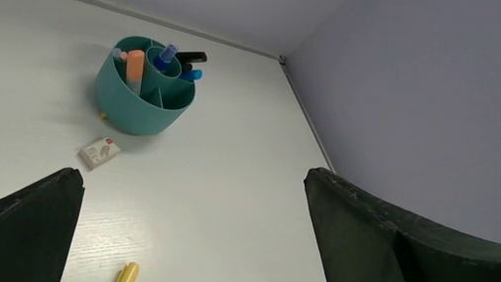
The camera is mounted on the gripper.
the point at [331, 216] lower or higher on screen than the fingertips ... lower
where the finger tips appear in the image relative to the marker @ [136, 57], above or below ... below
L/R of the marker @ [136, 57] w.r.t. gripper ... left
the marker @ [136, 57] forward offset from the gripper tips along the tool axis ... 13.1 in
